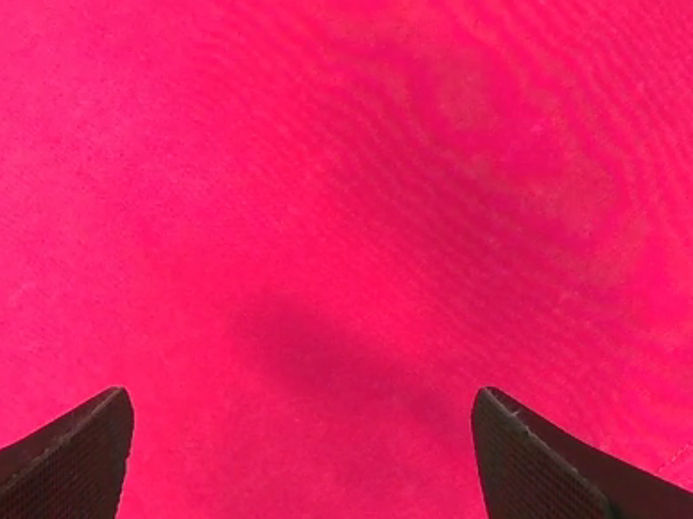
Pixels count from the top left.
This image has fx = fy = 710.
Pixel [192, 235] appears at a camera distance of 20.8 centimeters.
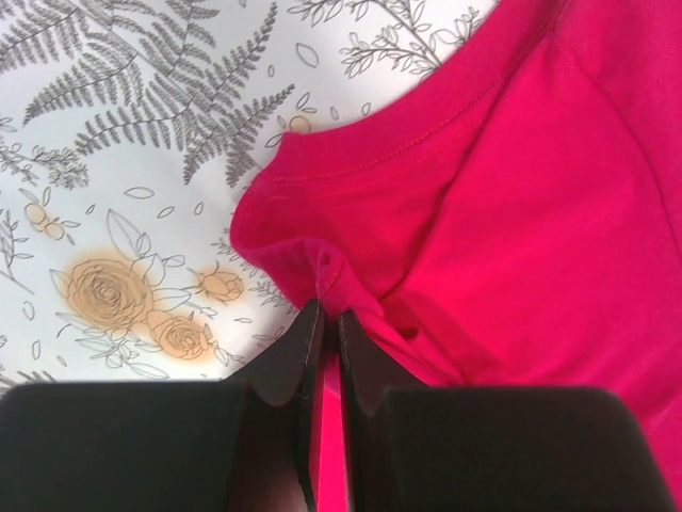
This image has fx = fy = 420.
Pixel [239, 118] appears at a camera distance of 16.8 centimeters.
